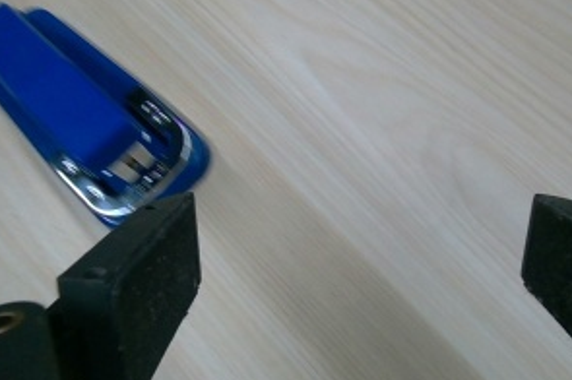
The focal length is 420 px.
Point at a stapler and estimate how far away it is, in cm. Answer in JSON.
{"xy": [127, 156], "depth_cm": 17.0}
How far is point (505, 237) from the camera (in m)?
0.185
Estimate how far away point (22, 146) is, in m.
0.205
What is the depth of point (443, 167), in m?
0.196
